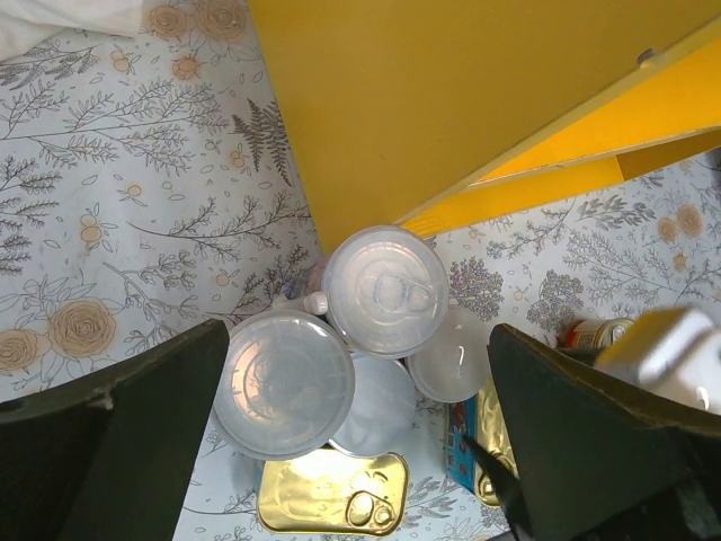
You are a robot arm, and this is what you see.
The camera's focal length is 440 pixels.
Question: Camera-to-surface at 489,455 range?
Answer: ~270 mm

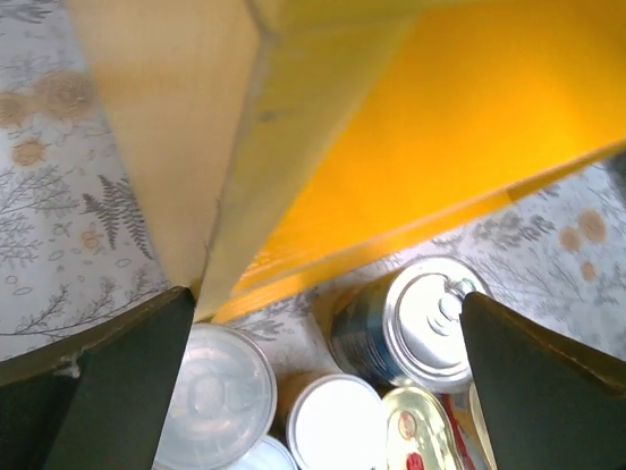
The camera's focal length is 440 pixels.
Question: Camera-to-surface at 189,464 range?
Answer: ~188 mm

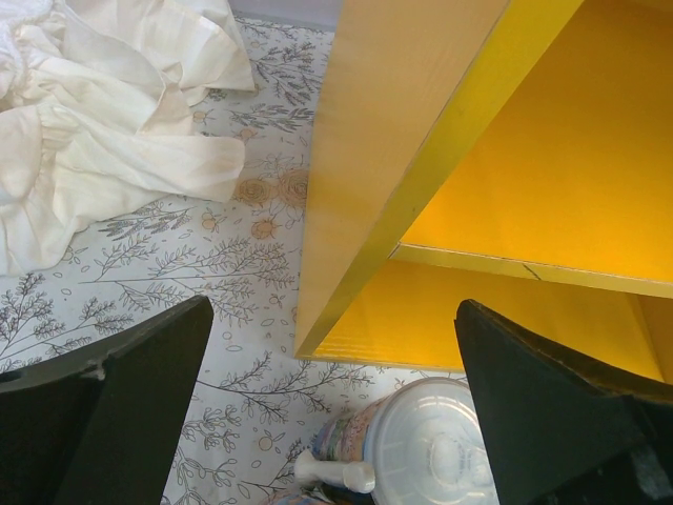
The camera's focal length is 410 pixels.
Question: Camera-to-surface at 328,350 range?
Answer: ~305 mm

